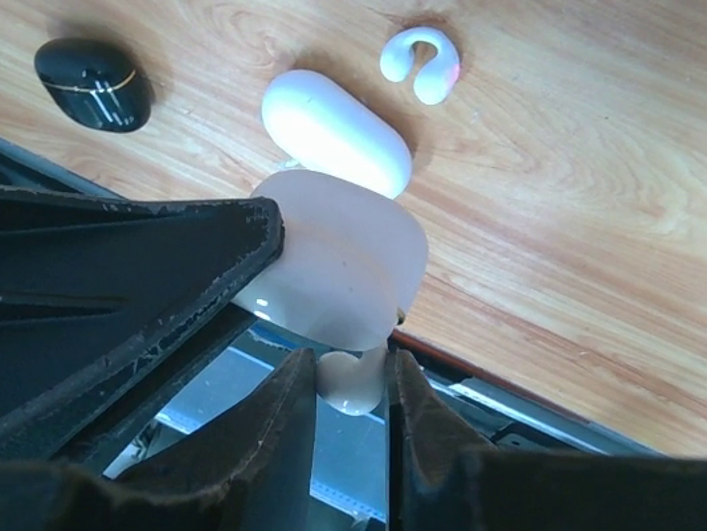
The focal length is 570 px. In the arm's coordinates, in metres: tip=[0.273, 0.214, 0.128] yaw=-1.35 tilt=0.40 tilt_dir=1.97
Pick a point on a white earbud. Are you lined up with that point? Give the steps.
White earbud: pixel (436, 76)
Going straight down, the gripper lands at: (469, 105)
Offset right in the picture ≈ -0.010 m
Offset up in the picture ≈ 0.018 m
Picture right, in the arm's axes = (cos(yaw), sin(yaw)) = (cos(-1.35), sin(-1.35)) = (0.219, -0.976)
Picture up, in the arm's axes = (-sin(yaw), cos(yaw)) = (0.976, 0.219)
Move = offset right * picture right + offset up * picture up = -0.010 * (0.219, -0.976) + 0.018 * (0.976, 0.219) = (0.015, 0.014) m
Target = tip + move = (0.273, 0.214) + (0.015, 0.014) = (0.288, 0.228) m
Distance to move = sqrt(0.015^2 + 0.014^2) = 0.021 m
Lined up (within 0.02 m)? 0.021 >= 0.02, so no
